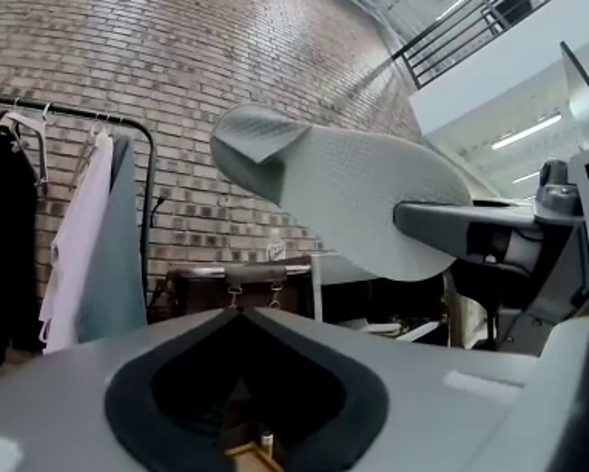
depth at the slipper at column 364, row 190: 202 millimeters
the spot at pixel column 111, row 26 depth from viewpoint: 673 millimeters
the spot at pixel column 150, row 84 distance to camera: 806 millimeters
